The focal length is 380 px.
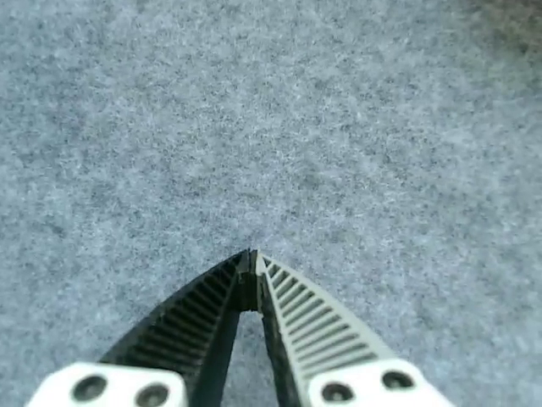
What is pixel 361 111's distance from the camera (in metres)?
0.13

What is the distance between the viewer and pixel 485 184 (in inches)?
4.93

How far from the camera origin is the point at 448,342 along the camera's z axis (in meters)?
0.12

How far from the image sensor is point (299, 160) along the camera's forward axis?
125 millimetres

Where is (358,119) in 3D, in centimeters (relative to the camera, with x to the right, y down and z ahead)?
(3.1, -2.6, 12.6)

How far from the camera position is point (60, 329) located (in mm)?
121

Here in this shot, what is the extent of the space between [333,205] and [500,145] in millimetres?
58

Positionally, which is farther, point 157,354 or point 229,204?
point 229,204

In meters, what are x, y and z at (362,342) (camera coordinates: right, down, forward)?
(0.022, 0.031, 0.085)

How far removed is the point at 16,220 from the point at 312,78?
106mm

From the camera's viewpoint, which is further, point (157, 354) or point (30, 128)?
point (30, 128)

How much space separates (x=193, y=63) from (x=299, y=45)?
35mm

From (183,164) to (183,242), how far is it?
25 mm

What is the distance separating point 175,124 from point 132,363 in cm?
7.5

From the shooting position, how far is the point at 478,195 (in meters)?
0.12

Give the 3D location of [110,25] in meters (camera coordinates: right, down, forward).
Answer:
(-0.051, -0.057, 0.127)

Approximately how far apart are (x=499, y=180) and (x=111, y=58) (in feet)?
0.43

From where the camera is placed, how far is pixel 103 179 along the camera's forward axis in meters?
0.12

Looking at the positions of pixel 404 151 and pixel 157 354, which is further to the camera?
pixel 404 151

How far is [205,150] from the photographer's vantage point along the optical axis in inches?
4.92

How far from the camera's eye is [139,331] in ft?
0.28
